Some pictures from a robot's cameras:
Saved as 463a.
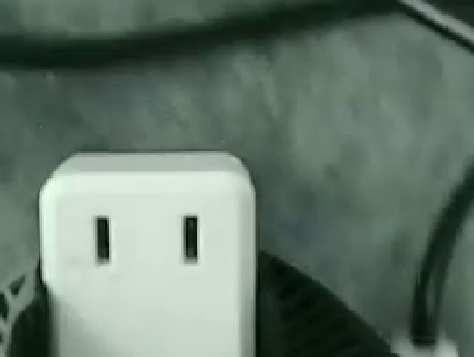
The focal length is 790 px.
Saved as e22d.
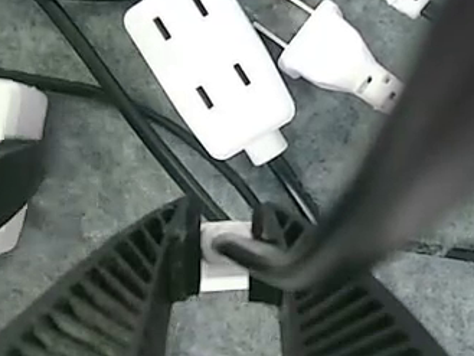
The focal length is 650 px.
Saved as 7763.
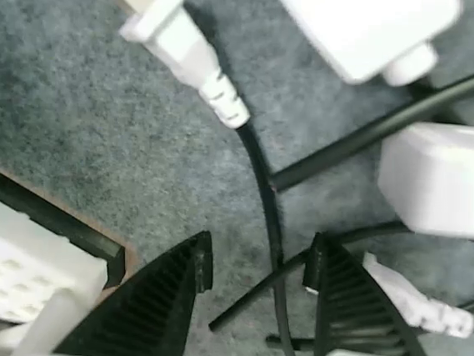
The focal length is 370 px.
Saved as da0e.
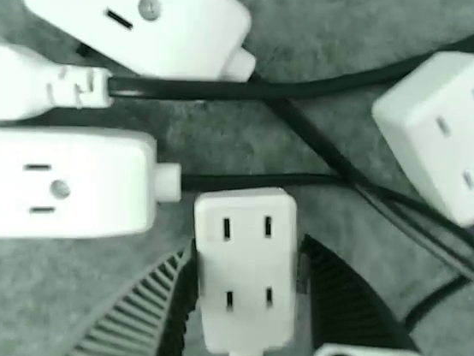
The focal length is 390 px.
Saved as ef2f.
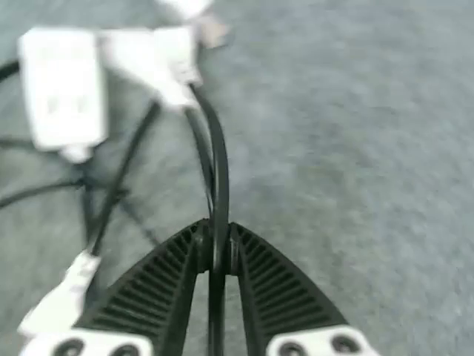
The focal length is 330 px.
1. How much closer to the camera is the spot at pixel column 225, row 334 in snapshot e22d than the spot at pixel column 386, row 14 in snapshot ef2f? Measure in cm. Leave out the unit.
4.1
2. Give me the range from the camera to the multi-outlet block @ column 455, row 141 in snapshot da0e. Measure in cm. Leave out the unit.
11.2
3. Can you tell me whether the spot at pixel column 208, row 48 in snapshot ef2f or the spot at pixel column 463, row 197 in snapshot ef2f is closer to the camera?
spot at pixel column 208, row 48 in snapshot ef2f
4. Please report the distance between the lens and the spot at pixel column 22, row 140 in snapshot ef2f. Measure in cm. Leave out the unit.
15.8
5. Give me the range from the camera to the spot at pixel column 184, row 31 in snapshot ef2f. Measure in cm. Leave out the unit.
17.6
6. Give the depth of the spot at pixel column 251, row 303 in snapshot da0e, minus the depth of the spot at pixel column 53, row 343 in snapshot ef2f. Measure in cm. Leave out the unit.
4.3
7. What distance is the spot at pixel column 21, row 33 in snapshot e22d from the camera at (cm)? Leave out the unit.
20.6
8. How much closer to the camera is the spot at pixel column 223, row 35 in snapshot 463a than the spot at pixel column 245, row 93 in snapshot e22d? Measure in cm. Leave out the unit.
4.7
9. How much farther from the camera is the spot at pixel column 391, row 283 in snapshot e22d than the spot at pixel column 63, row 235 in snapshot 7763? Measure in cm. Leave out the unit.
6.1
